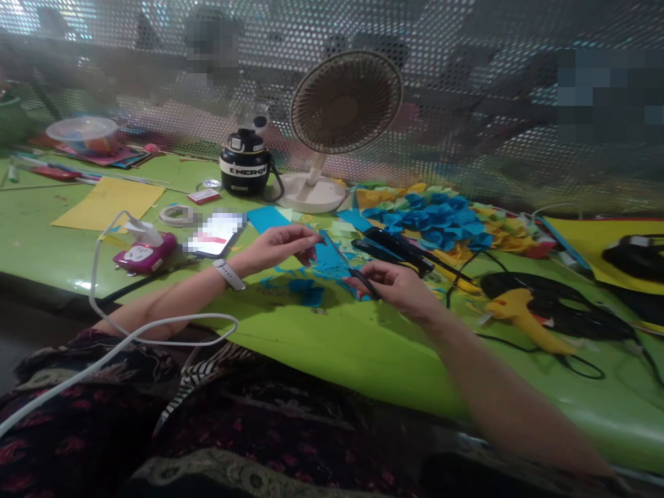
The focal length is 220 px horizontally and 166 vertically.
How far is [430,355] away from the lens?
32.4 centimetres

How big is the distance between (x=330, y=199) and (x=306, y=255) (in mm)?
305

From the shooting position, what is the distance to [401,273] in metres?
0.308

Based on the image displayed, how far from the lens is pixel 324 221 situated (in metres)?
0.528

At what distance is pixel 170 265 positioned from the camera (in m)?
0.301

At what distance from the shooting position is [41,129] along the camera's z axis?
0.399 metres

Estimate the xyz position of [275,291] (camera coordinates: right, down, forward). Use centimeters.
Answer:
(-9.1, 9.1, 34.0)

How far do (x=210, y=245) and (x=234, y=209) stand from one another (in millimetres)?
149

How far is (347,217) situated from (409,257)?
0.184 m

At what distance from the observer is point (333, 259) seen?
438mm

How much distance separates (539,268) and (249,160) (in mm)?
691

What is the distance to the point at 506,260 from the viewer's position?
2.044ft

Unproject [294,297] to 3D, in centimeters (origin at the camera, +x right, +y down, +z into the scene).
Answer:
(-5.9, 10.4, 34.3)

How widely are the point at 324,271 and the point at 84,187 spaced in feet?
2.006

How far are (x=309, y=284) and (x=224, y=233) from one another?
0.210 meters

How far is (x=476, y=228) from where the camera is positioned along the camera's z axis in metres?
0.563

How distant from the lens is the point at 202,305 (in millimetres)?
246

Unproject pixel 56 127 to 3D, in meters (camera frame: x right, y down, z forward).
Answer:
(-0.675, -0.413, 0.362)
